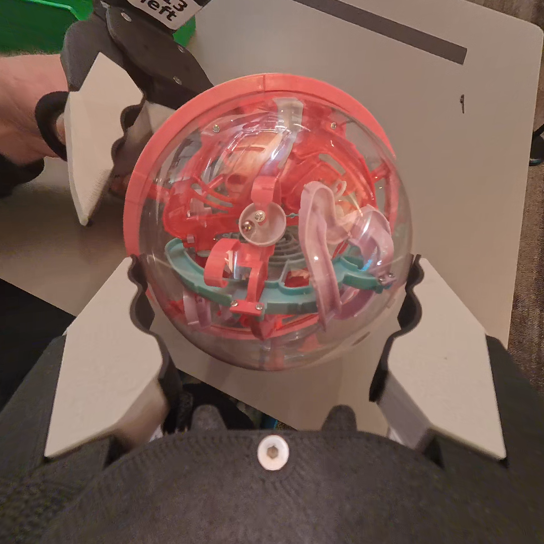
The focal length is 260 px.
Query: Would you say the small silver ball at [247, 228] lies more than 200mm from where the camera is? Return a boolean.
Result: false
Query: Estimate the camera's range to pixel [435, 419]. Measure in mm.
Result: 58mm
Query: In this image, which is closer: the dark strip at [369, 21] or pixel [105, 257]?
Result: pixel [105, 257]
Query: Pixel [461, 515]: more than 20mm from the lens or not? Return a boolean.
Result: true
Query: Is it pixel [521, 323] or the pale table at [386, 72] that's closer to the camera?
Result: the pale table at [386, 72]
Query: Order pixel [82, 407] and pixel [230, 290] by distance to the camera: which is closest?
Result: pixel [82, 407]
